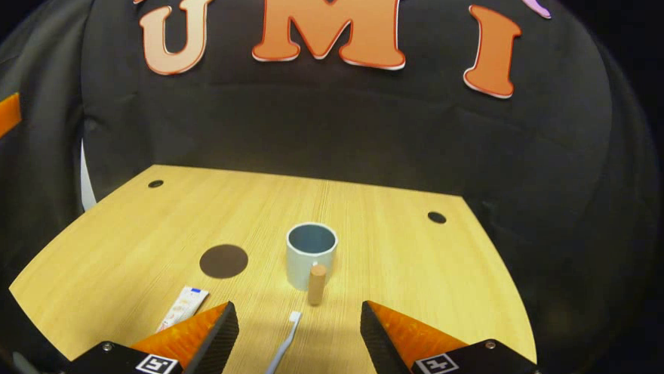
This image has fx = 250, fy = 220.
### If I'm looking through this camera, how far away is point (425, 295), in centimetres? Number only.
35.4

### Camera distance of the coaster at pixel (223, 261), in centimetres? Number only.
38.3

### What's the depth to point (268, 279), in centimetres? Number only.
36.1

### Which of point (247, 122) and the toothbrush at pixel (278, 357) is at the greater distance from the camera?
point (247, 122)

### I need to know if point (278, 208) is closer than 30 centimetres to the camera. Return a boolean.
false

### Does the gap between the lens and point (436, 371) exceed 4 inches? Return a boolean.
false

